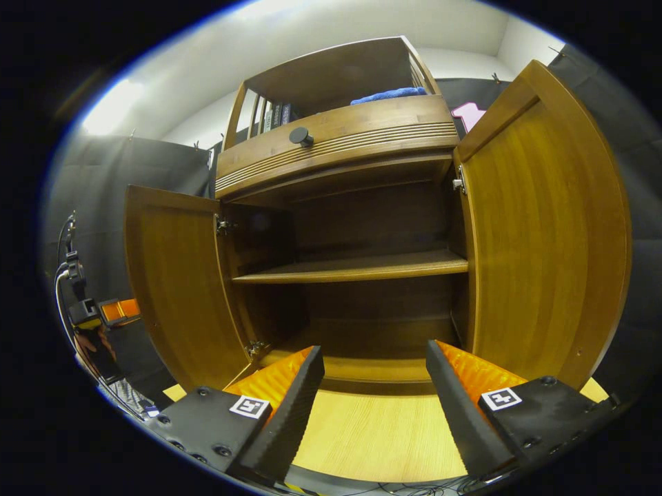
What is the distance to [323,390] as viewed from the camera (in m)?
0.495

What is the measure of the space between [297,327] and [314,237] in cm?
37.4

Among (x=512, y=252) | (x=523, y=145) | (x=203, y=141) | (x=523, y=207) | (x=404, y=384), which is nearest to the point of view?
(x=523, y=145)

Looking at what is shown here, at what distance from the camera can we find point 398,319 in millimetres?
701

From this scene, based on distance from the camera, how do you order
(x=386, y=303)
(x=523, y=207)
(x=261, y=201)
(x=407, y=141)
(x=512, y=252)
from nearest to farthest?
(x=523, y=207) → (x=512, y=252) → (x=407, y=141) → (x=261, y=201) → (x=386, y=303)

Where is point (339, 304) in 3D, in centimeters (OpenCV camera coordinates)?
(2.8, 23.3, 78.2)

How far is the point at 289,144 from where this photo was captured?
41.8 centimetres

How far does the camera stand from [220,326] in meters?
0.456

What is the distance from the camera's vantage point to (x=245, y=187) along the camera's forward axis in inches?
18.11

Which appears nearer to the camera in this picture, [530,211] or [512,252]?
[530,211]

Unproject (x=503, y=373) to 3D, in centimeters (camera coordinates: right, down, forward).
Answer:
(8.5, 7.5, 6.9)

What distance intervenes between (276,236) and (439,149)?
556mm

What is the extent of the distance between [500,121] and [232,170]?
536 mm

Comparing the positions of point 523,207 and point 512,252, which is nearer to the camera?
point 523,207

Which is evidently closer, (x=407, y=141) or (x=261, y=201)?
(x=407, y=141)

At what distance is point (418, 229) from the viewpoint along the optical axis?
634mm

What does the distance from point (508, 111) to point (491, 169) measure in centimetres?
9.3

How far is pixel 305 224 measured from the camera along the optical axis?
772 mm

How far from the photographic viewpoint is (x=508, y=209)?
6.55 inches

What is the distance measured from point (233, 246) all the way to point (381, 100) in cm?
51.5

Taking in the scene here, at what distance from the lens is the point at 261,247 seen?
0.634m

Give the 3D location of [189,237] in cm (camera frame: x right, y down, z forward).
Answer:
(-32.0, -2.9, 41.9)

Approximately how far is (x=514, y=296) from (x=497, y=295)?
0.049m
